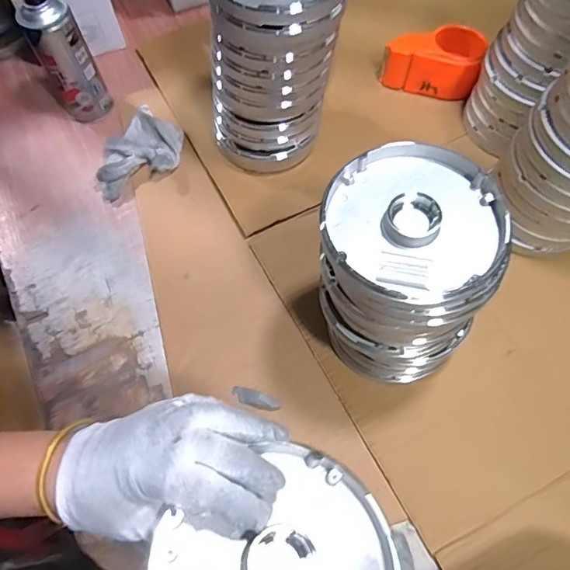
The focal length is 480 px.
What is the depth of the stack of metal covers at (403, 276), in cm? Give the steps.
Edge pixels: (414, 141), (414, 381)
Real size parallel to the image plane ≈ 22.8 cm
Size in pixels = 381 − 141 = 240 px
Distance from the camera = focal length × real size / size in pixels = 480 × 22.8 / 240 = 45.6 cm
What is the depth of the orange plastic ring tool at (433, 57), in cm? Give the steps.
Edge pixels: (382, 60), (483, 60)
Real size parallel to the image plane ≈ 14.2 cm
Size in pixels = 483 − 382 = 101 px
Distance from the camera = focal length × real size / size in pixels = 480 × 14.2 / 101 = 67.5 cm
